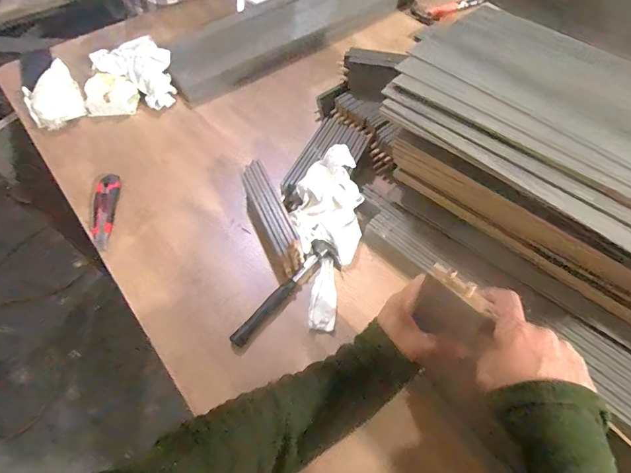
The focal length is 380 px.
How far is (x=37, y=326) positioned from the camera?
5.004 feet

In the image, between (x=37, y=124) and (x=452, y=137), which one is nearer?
(x=452, y=137)

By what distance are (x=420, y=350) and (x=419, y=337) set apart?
13mm

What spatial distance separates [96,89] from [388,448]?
933mm

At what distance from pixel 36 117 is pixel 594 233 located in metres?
1.127

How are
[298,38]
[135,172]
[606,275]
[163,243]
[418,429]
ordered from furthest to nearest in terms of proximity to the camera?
[298,38] > [135,172] > [163,243] > [606,275] > [418,429]

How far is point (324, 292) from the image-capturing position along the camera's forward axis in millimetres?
638

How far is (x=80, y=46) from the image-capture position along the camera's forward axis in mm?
1093

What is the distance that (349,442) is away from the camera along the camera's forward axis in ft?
1.636

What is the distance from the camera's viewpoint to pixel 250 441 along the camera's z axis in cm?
37.4

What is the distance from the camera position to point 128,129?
2.872ft

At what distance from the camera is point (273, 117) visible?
92.1cm

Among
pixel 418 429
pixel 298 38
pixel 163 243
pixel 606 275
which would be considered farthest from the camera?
pixel 298 38

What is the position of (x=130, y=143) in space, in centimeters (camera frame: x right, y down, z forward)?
(-40.7, -20.5, 85.3)

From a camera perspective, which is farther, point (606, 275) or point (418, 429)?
point (606, 275)

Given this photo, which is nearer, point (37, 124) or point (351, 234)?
point (351, 234)

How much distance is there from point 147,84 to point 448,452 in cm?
94.0

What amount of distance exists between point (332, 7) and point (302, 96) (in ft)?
1.244

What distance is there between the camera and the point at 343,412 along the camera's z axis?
405 millimetres

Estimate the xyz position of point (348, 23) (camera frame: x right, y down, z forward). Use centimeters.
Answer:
(9.5, -60.4, 107.3)

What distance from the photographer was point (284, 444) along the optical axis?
384 millimetres

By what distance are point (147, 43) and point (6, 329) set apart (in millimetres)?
1317

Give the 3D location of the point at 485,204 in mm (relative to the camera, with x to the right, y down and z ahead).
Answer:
(310, -58, 678)
